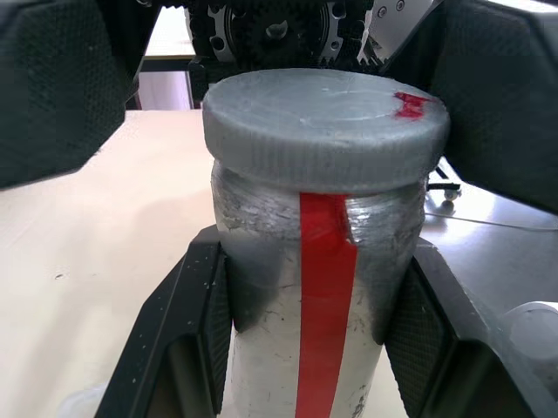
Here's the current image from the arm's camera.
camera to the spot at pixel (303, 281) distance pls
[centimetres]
6.3 centimetres.
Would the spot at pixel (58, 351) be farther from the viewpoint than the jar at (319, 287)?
Yes.
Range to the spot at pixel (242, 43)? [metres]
0.104 metres.
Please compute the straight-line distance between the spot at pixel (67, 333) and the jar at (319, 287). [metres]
0.251 metres.
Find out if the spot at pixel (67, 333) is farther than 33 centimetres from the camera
No.
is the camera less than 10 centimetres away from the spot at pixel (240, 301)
Yes.
